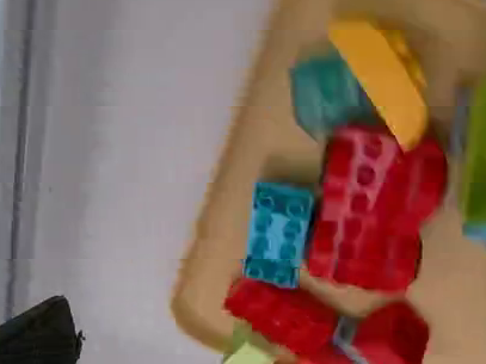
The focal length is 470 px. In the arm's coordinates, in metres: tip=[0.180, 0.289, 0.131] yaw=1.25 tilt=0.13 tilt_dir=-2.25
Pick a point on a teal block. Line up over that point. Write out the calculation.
Teal block: at (330, 94)
Spot straight below the gripper: (336, 104)
Offset right in the picture ≈ -0.003 m
Offset up in the picture ≈ 0.004 m
Picture right, in the arm's axes = (cos(yaw), sin(yaw)) = (cos(1.25), sin(1.25)) = (0.315, 0.949)
Picture up, in the arm's axes = (-sin(yaw), cos(yaw)) = (-0.949, 0.315)
Move = offset right · picture right + offset up · picture up = -0.003 · (0.315, 0.949) + 0.004 · (-0.949, 0.315) = (-0.005, -0.002) m
Goal = tip + move = (0.180, 0.289) + (-0.005, -0.002) = (0.175, 0.287) m
Length of the move = √((-0.005)² + (-0.002)²) = 0.005 m
Lined up before the move (within 0.02 m)? 0.005 < 0.02, so yes
